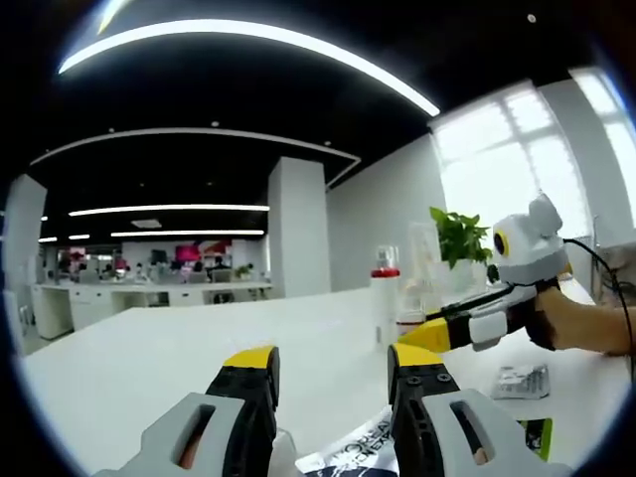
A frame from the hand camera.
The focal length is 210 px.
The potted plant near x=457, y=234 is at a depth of 76.2 centimetres.
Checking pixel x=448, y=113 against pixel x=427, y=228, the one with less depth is pixel x=427, y=228.
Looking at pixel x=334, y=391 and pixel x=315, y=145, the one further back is pixel x=315, y=145.
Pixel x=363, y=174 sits 319.8 centimetres from the camera.
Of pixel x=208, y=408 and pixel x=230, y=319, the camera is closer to pixel x=208, y=408.
